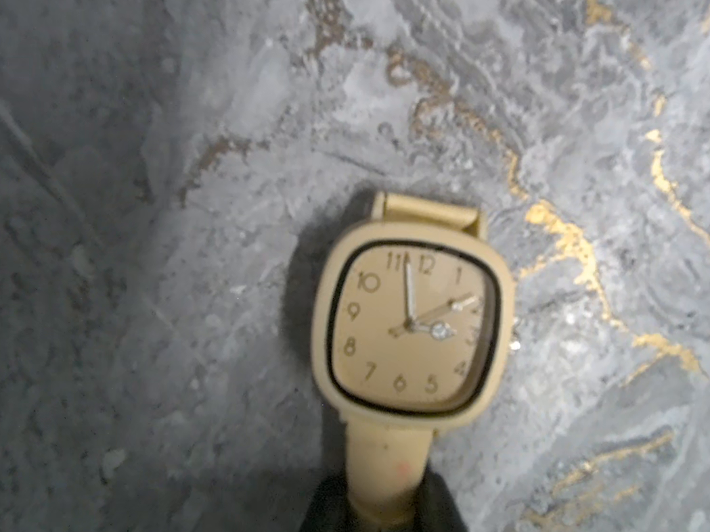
| further back: the point at (24, 430) or the point at (38, 80) | The point at (24, 430) |
| real distance the point at (193, 32) to the point at (168, 360) | 0.06m |
| the point at (518, 436) depth | 0.09m |
